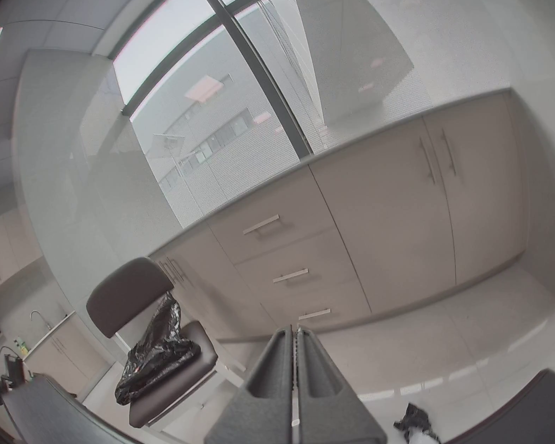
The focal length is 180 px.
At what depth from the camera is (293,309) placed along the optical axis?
751mm

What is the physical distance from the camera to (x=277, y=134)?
3.444 ft

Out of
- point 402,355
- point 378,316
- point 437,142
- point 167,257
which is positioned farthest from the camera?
point 167,257

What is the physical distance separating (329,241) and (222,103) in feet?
3.775

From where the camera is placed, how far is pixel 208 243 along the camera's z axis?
29.13 inches

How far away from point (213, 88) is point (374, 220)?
130.4 cm

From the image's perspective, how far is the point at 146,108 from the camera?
125.3 cm

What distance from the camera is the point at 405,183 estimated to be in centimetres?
46.2

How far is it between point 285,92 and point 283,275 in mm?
948

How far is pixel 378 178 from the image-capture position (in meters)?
0.482

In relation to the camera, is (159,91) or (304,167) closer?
(304,167)

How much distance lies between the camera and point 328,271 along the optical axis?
63.5 centimetres

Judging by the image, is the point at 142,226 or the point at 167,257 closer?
the point at 167,257

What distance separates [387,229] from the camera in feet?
1.717

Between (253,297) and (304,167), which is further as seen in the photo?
(253,297)

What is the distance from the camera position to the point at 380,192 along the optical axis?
493 mm

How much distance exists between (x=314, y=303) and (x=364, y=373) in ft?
1.179

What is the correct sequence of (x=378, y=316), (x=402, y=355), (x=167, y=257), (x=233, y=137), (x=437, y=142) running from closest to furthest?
(x=437, y=142)
(x=402, y=355)
(x=378, y=316)
(x=167, y=257)
(x=233, y=137)

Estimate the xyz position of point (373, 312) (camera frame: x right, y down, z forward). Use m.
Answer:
(0.400, 0.375, 0.647)

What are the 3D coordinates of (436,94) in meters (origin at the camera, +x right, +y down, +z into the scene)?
(0.851, -0.722, 0.660)

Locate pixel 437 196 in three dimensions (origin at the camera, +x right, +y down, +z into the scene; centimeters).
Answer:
(49.0, -8.7, 44.0)

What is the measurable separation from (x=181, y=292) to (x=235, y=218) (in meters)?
0.632

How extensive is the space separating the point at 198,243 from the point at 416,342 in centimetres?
99.9
